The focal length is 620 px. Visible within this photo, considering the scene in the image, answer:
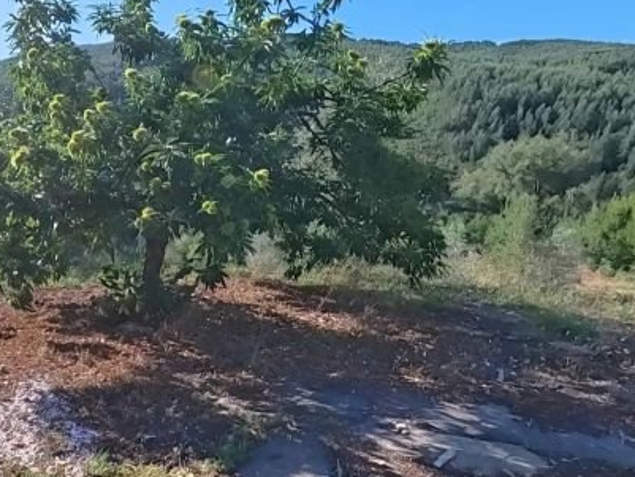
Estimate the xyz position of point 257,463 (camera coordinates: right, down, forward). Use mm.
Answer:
(-298, 1070, 2917)

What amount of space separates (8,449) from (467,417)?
98.9 inches

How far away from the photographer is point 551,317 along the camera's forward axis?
19.6 ft

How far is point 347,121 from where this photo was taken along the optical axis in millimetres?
4800

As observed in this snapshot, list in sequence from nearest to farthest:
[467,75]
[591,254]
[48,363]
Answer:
[48,363]
[591,254]
[467,75]

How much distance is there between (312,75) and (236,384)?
252cm

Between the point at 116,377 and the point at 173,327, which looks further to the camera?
the point at 173,327

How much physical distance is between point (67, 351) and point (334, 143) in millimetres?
2565

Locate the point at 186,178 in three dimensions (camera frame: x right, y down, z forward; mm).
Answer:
(-821, -373, 3729)

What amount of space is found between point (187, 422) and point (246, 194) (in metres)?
1.36

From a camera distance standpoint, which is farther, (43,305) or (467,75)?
(467,75)

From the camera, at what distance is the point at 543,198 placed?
2168 centimetres

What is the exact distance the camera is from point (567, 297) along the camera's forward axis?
290 inches

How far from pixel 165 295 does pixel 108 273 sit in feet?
1.66

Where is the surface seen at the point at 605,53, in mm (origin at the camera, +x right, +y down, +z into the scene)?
(18384, -12260, 46374)

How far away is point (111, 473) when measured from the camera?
2670 millimetres

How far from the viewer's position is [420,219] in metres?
5.10

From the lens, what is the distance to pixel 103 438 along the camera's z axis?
3000 millimetres

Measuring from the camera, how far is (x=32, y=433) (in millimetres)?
2974

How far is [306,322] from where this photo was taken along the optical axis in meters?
5.35

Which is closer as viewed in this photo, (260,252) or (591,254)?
(260,252)

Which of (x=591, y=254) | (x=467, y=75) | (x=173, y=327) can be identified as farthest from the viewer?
(x=467, y=75)

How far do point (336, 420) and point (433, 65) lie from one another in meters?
2.91
